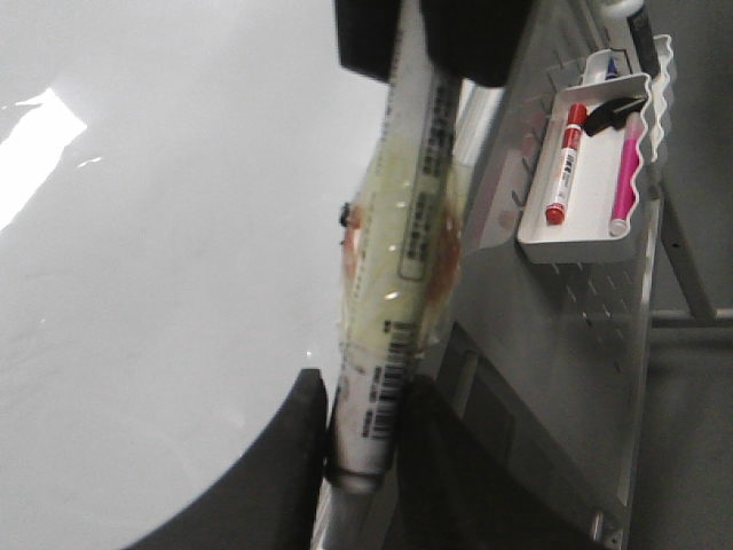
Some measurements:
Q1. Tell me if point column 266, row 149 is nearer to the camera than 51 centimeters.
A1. Yes

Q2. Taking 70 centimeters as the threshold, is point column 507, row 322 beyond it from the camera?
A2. No

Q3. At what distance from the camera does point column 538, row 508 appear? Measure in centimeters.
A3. About 7.1 centimeters.

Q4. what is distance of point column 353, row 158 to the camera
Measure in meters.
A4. The camera is 0.298 meters from point column 353, row 158.

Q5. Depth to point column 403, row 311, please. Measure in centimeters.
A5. Close to 10.3 centimeters.

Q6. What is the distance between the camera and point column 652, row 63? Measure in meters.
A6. It's 0.561 meters away.

